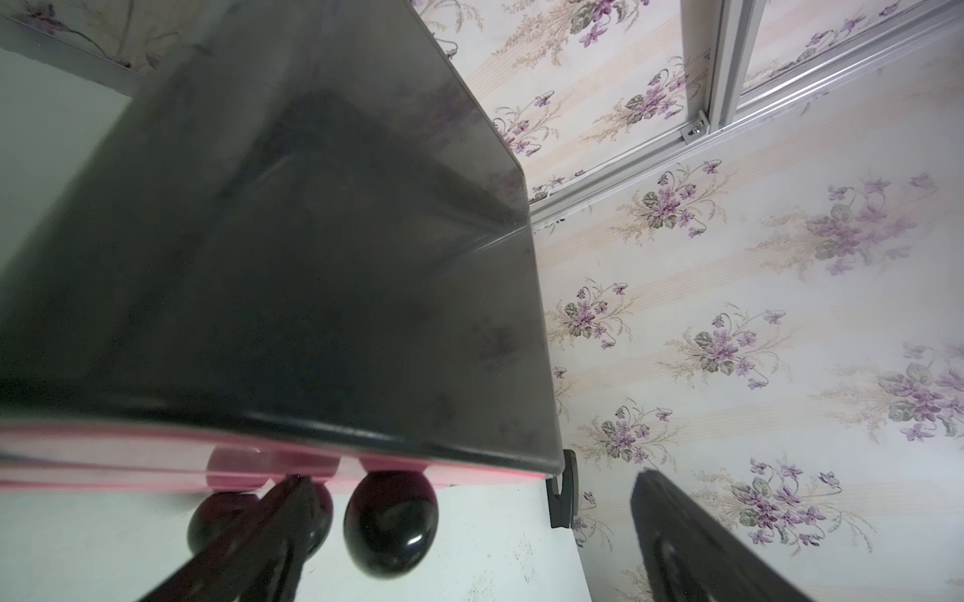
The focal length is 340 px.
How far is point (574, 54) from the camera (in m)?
0.365
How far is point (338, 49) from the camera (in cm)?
12.0
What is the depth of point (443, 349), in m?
0.113
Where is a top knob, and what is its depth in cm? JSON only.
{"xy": [391, 521], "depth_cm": 10.2}
